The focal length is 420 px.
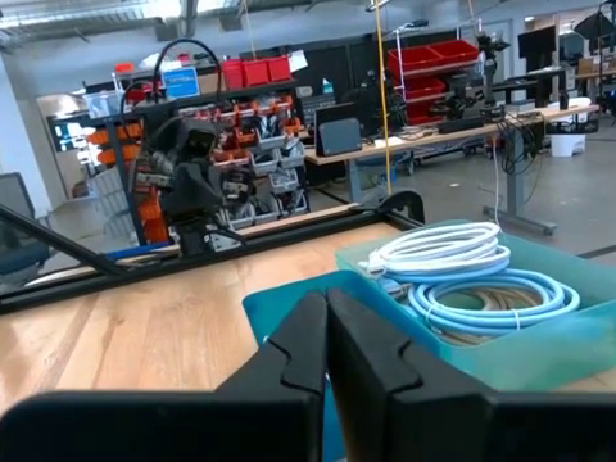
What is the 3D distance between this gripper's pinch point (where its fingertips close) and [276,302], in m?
0.346

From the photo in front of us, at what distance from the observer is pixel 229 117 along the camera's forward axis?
89.80 inches

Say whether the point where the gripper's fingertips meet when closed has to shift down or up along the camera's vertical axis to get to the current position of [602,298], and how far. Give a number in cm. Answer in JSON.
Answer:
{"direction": "down", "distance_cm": 3.9}

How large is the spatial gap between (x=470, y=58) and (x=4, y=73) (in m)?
4.651

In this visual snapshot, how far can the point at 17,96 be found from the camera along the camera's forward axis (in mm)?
4397

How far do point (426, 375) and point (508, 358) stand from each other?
0.287 meters

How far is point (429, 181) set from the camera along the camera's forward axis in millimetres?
4255

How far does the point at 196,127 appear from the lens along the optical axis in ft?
1.916

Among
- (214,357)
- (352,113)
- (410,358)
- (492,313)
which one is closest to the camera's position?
(410,358)

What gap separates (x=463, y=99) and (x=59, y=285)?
2.395m

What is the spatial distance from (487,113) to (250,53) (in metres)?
2.848

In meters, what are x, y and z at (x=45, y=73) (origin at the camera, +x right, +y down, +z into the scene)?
(-2.908, -1.743, 4.429)

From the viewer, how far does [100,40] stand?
4.494 meters

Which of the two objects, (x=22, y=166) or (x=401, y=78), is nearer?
(x=401, y=78)

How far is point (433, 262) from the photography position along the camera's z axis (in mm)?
427

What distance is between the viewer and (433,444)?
1.86 inches

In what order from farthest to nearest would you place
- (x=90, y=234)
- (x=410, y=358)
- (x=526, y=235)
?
(x=90, y=234) > (x=526, y=235) > (x=410, y=358)

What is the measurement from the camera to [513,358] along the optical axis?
1.024 ft

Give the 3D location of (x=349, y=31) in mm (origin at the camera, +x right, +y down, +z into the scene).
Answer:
(447, -2166, 4572)

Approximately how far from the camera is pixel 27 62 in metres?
4.371

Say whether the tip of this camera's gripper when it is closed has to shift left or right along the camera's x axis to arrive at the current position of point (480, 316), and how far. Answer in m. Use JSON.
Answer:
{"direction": "right", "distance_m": 0.140}

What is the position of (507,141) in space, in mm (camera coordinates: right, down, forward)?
(1290, -578, 2790)

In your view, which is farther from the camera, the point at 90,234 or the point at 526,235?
the point at 90,234

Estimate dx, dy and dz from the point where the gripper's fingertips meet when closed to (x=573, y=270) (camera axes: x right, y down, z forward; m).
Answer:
(0.244, 0.017, 0.296)

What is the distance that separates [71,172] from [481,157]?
468.8 centimetres

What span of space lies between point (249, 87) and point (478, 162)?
3.300 metres

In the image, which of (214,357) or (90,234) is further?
(90,234)
